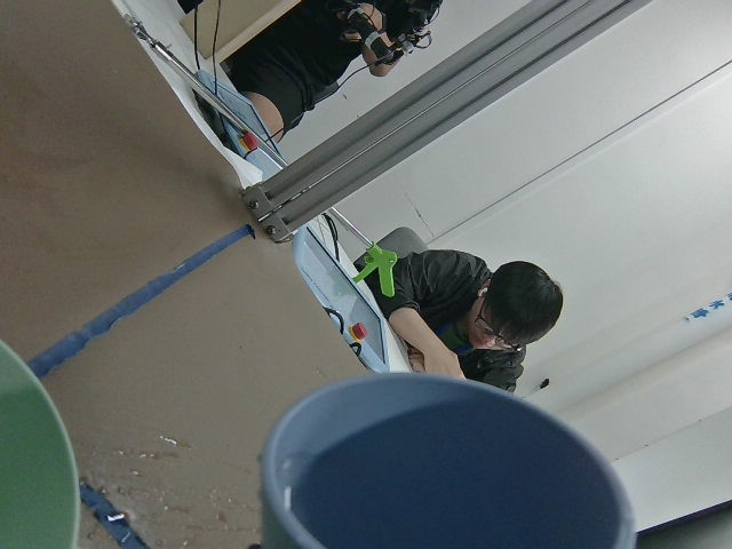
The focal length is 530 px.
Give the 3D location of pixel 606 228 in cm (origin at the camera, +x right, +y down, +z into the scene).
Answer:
(113.4, -21.1, 250.7)

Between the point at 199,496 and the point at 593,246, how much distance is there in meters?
2.549

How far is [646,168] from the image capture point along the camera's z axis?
2418 mm

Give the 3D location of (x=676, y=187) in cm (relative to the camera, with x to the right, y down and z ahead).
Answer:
(142.5, -39.6, 243.5)

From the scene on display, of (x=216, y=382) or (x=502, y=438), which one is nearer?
(x=502, y=438)

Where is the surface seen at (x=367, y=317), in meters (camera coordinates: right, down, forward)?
(0.001, 0.090, 1.067)

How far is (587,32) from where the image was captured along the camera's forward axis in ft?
1.643

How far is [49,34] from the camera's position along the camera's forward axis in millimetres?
409

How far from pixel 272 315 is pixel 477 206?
2147 millimetres

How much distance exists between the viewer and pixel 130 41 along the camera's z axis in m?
0.543

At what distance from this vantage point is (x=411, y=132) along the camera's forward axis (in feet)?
1.750

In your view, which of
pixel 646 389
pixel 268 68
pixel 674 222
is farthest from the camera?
pixel 674 222

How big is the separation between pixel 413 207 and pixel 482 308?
124.3cm

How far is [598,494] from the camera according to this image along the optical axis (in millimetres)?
141

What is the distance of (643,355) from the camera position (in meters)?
2.318

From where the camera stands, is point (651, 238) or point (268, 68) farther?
point (651, 238)

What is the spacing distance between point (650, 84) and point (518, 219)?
0.803m

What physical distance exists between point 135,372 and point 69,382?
4.5 centimetres

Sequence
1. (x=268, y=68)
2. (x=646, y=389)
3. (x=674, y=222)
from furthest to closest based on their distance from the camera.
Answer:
(x=674, y=222)
(x=646, y=389)
(x=268, y=68)

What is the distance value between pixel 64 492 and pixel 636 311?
2830 millimetres

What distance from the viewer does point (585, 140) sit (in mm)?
2402

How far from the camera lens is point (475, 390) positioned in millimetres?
167

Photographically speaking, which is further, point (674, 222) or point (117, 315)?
point (674, 222)
